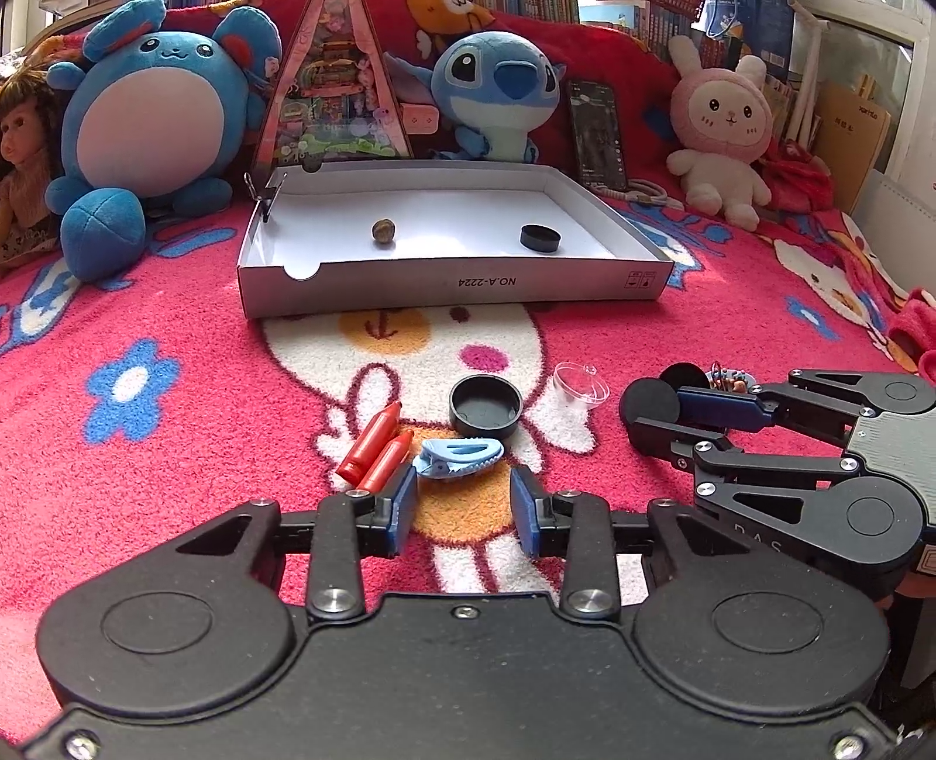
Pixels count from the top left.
- If we cropped this photo down to only its left half, would the black disc still be in it?
1) yes
2) no
- 2
- With a depth crop keeping only points farther than some threshold, which of the black disc or the black cap located at x=539, y=238 could be kept while the other is removed?
1) the black disc
2) the black cap
- 2
- Would you need to subtract from the black disc's x-coordinate to reach the centre's x?
1) no
2) yes
- 2
- If something is placed just right of the black cap located at x=539, y=238 in the picture, is it on the side of the black cap located at x=539, y=238 that faces the brown nut located at x=384, y=228?
1) yes
2) no
- 2
- Numbering them 1 and 2 from the left in this photo, which gets number 1, the phone or the pink triangular toy house?
1) the pink triangular toy house
2) the phone
- 1
- Reading the picture like a line of English text, which of the phone or the brown nut located at x=384, y=228 would you reach last?
1) the brown nut
2) the phone
- 2
